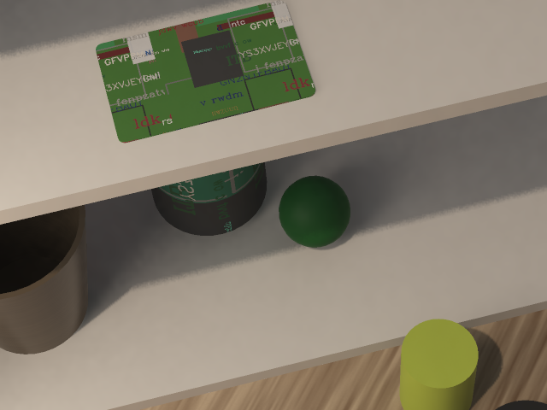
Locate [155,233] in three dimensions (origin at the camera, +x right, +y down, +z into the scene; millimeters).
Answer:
(-67, 16, 840)

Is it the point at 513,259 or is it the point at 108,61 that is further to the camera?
the point at 513,259

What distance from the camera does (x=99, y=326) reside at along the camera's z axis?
0.811m

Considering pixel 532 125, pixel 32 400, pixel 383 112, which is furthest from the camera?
pixel 532 125

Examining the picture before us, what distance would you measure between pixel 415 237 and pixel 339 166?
64mm

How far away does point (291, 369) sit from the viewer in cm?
79.8

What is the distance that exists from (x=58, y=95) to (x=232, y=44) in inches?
3.07

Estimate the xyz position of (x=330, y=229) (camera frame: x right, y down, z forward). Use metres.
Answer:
(0.031, 0.013, 0.803)

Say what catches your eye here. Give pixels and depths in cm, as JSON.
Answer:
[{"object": "cylinder", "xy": [438, 366], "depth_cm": 74.3}, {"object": "ball", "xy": [314, 211], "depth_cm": 79.8}]

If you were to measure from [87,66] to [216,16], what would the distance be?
0.199ft

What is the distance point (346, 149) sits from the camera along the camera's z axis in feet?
2.830

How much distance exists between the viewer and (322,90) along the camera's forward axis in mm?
627

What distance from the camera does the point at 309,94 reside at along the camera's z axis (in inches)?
24.62

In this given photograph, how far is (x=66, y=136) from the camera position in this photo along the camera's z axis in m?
0.622

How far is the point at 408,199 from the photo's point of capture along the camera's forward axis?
2.764ft

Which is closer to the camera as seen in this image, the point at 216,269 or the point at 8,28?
the point at 8,28

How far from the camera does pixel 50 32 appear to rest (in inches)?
25.66

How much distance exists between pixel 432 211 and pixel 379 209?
0.097 feet
